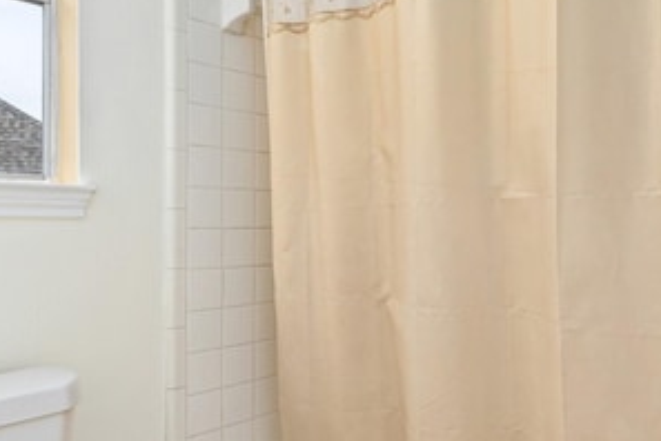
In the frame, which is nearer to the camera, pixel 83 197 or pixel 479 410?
pixel 479 410

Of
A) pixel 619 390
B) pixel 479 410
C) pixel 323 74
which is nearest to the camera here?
pixel 619 390

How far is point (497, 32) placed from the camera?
3.82ft

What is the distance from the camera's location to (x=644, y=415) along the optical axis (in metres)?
0.95

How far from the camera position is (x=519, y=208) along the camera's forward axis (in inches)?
44.3

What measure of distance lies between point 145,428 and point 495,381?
84 cm

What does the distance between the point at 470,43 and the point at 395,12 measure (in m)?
0.20

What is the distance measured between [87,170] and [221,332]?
50 cm

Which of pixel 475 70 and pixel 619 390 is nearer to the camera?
pixel 619 390

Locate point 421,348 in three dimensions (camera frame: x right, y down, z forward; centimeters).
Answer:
(18, 25, 120)

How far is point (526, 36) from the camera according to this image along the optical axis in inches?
43.3

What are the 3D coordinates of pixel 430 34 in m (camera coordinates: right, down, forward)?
(0.19, -0.34, 1.19)

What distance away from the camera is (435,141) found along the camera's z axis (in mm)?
1185

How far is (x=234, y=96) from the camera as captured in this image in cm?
170

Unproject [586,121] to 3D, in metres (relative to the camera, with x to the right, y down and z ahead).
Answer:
(0.42, -0.16, 1.00)

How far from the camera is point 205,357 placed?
63.2 inches

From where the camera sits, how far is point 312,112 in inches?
57.4

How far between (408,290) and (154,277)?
65 cm

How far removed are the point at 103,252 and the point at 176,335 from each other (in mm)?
260

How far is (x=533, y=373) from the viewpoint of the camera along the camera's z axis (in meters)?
1.12

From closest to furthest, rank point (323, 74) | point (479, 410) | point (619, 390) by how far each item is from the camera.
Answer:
point (619, 390)
point (479, 410)
point (323, 74)

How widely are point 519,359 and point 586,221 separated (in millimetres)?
302
